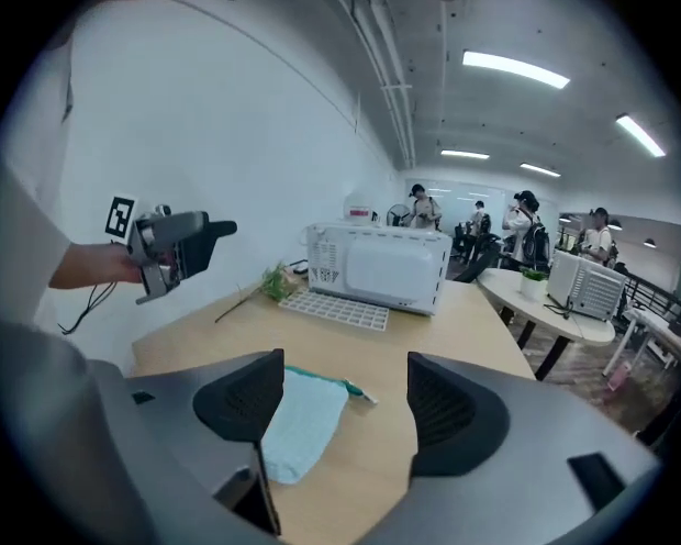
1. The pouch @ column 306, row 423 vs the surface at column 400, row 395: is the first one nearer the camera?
yes
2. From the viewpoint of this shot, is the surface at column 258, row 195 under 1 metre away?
yes
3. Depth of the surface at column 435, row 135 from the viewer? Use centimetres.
approximately 350.3 centimetres
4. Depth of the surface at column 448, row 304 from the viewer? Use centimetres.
approximately 56.8 centimetres
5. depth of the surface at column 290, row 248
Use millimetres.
approximately 1103 millimetres
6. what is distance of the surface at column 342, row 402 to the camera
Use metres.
approximately 0.226 metres
